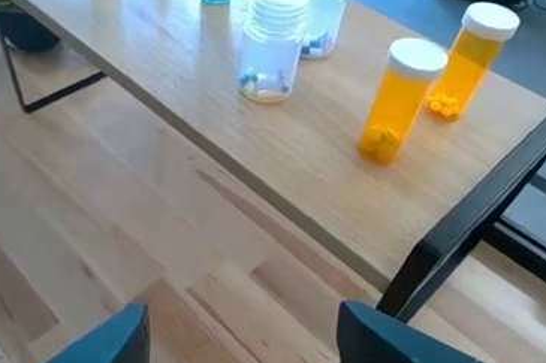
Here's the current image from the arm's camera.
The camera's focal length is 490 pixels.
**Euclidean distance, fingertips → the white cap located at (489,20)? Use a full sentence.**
The white cap located at (489,20) sits 23.7 centimeters from the gripper's fingertips.

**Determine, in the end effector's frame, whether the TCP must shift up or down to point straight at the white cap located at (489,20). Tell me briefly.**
Go up.

